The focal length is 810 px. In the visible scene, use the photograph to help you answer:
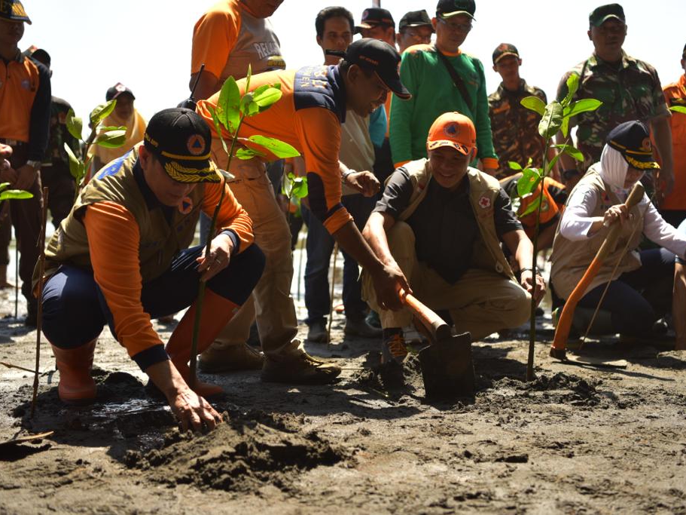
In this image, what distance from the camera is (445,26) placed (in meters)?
5.81

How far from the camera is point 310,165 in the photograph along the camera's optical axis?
3.75 meters

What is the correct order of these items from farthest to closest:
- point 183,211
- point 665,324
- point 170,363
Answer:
1. point 665,324
2. point 183,211
3. point 170,363

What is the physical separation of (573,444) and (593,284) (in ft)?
7.88

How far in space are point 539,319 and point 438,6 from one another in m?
2.71

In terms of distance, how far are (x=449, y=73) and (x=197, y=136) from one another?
10.1 feet

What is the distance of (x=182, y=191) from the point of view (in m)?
3.31

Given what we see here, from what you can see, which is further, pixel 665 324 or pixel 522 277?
pixel 665 324

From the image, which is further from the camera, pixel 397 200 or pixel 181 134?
pixel 397 200

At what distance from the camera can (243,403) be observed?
12.1 ft

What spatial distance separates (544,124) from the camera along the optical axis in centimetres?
399

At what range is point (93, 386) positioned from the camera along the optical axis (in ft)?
12.0

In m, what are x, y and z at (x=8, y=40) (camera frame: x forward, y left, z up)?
(5.55, 2.26, 1.47)

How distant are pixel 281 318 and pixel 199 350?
2.12 feet

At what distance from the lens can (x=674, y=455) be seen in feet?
9.70

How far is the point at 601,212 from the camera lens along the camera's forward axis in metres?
5.15

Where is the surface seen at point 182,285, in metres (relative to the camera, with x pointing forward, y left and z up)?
(3.73, 0.73, -0.13)

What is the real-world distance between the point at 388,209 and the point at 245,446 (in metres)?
2.18

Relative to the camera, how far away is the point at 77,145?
6832 millimetres

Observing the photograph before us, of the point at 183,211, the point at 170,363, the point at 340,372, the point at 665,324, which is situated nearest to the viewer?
the point at 170,363

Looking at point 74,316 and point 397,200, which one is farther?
point 397,200

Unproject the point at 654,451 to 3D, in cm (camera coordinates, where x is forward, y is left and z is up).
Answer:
(299, -116, -72)

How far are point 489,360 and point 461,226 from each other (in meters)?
0.80
